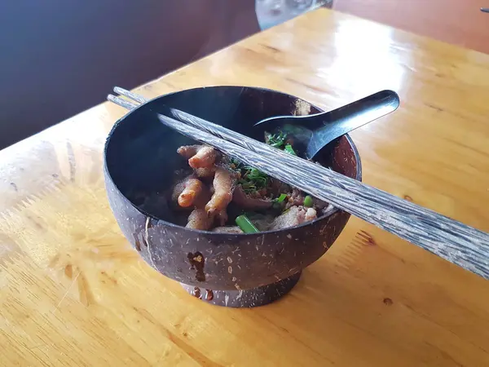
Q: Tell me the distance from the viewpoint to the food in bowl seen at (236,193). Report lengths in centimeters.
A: 37.2 cm
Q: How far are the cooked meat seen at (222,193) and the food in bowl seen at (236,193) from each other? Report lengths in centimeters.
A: 1.2 cm
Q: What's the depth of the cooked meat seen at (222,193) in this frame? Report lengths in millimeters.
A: 363 mm
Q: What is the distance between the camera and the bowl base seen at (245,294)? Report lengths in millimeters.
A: 365 mm
